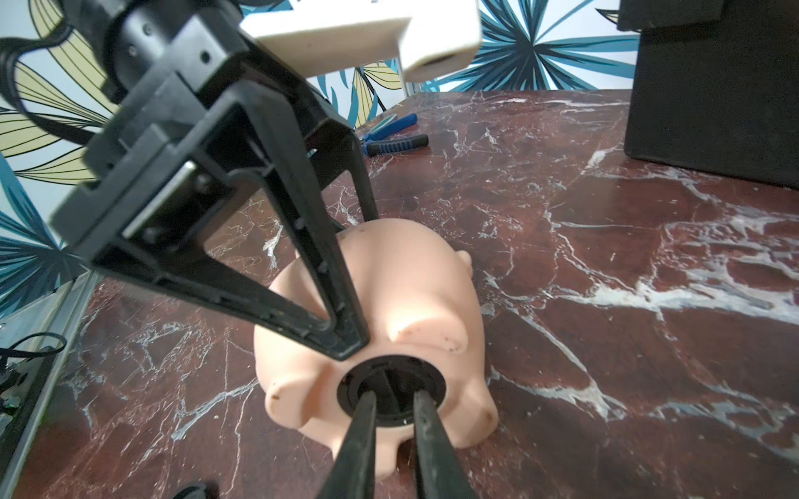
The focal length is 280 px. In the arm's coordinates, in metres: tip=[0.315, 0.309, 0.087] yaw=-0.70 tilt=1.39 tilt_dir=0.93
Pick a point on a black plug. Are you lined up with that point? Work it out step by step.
Black plug: at (392, 384)
Spot straight below the gripper: (435, 481)
Offset right in the image ≈ -0.005 m
Offset up in the image ≈ 0.013 m
Image right, in the arm's axes = (cos(yaw), sin(yaw)) = (cos(-0.70), sin(-0.70)) = (0.765, -0.644)
Image up, in the arm's axes = (-sin(yaw), cos(yaw)) = (0.644, 0.765)
Move = offset right * image right + offset up * image up = -0.005 * (0.765, -0.644) + 0.013 * (0.644, 0.765) = (0.005, 0.013) m
New position = tip + move = (0.315, 0.309) + (0.005, 0.013) = (0.320, 0.322) m
Length of the move = sqrt(0.005^2 + 0.013^2) = 0.014 m
Lined up (within 0.02 m)? 0.014 < 0.02, so yes
